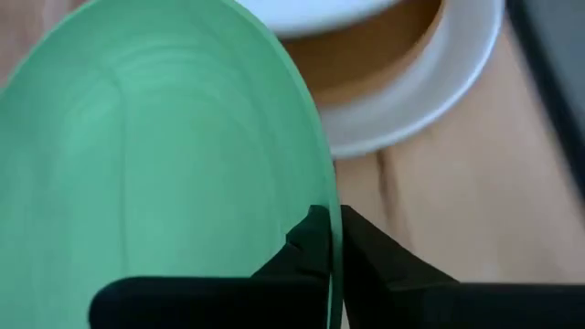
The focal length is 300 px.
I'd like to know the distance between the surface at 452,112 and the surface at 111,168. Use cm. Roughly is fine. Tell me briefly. About 22 cm, straight-line.
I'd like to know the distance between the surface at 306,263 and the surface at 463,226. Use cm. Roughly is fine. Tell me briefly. About 16 cm, straight-line.
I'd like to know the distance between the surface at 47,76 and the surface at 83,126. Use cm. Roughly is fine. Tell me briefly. About 3 cm, straight-line.
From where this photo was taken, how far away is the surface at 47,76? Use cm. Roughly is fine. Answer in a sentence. It's roughly 17 cm from the lens.
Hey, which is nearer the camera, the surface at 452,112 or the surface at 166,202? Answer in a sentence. The surface at 166,202 is nearer.
